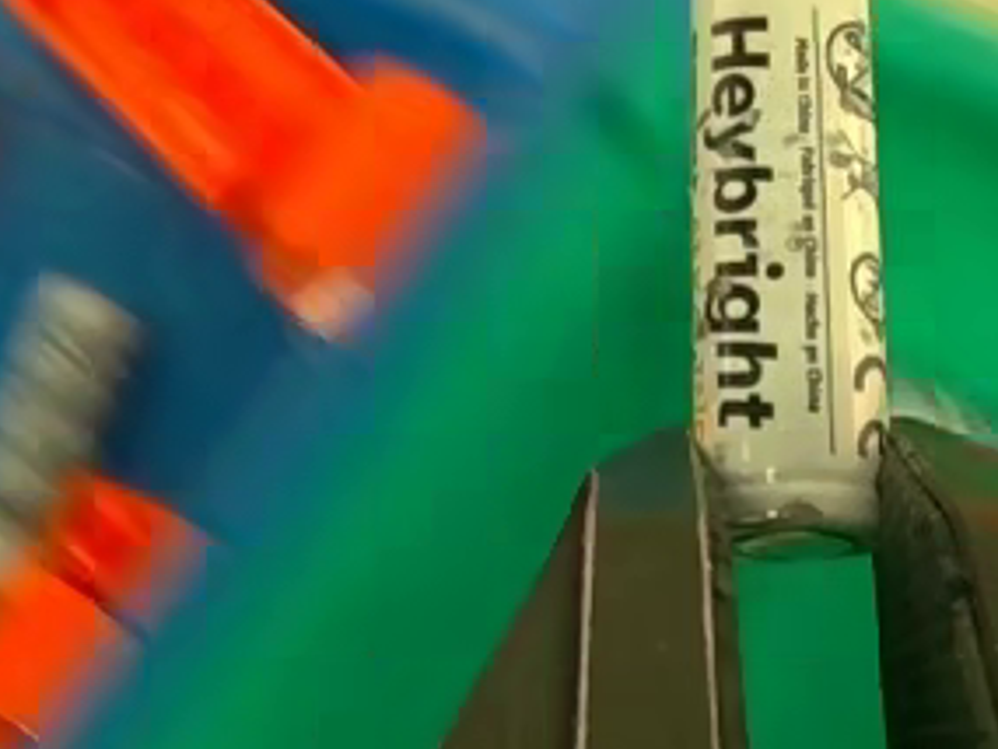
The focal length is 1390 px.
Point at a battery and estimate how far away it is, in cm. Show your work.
Position in the image: (782, 222)
Edge pixels: (695, 230), (881, 228)
Apparent size = √((881 − 695)² + (230 − 228)²) = 186 px
Real size ≈ 1.3 cm
Depth = focal length × real size / apparent size = 1390 × 1.3 / 186 = 9.7 cm
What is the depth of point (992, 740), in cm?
6.3
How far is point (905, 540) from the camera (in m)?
0.082
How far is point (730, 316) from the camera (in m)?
0.096
